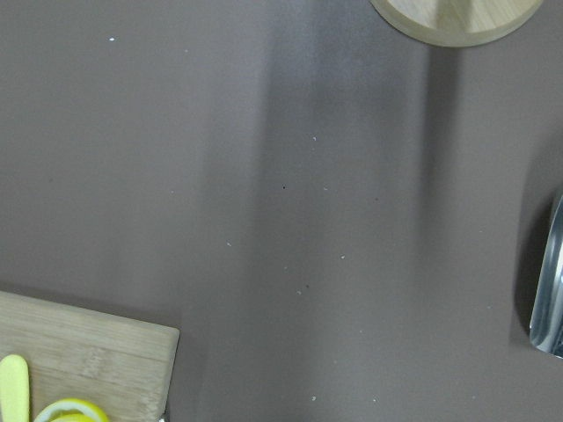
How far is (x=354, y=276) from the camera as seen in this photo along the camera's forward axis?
304 millimetres

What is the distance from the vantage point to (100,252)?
31.7cm

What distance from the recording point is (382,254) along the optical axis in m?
0.304

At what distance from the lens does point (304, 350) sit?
30.1 centimetres

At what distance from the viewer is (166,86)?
32.5 cm

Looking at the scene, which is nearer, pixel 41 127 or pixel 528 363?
pixel 528 363

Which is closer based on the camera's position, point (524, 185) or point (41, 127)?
point (524, 185)

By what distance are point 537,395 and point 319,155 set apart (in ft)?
0.767

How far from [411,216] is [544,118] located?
0.408ft

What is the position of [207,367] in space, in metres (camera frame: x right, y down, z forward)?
(-0.056, 0.119, 0.304)

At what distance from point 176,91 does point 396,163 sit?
0.595ft

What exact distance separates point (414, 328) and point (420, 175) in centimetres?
11.3

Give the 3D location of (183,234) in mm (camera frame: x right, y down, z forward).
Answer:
(-77, 19, 314)

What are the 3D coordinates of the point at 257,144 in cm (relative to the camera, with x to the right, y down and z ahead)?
(-2.0, -5.1, 31.6)

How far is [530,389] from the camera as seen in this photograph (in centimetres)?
28.9

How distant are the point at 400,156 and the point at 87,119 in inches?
9.81

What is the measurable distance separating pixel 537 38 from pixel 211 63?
9.96 inches

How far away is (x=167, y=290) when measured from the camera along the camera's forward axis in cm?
31.1

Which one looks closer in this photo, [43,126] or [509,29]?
[509,29]

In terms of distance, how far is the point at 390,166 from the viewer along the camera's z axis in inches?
12.15

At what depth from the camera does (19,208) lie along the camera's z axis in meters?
0.324
